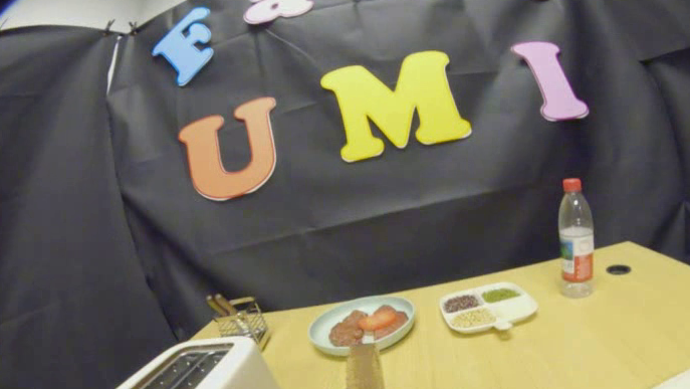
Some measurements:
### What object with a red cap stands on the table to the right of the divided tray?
Bottle

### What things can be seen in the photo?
There is a wooden table with a white toaster, a wire basket, a plate of food, a divided tray and a plastic bottle, with colourful letters on a black backdrop.

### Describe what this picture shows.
A light wooden table holding food, a toaster and a few other items stands in front of a black sheet decorated with large colourful letters.

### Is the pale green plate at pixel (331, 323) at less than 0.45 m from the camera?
no

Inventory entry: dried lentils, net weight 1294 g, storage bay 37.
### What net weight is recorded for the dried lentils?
The recorded net weight is 1294 g.

